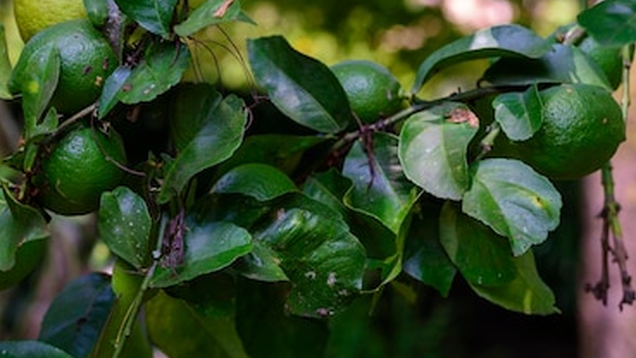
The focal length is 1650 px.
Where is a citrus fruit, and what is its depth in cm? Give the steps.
Position in the image: (571, 133)
Edge pixels: (495, 155), (619, 107)
Apparent size = sqrt((619 - 495)^2 + (155 - 107)^2) = 133 px
Physical size ≈ 6.4 cm
Distance from the camera = focal length * physical size / apparent size = 1650 * 6.4 / 133 = 79.4 cm
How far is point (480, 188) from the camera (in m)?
0.765
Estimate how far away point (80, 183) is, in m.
0.789
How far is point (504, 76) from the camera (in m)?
0.822
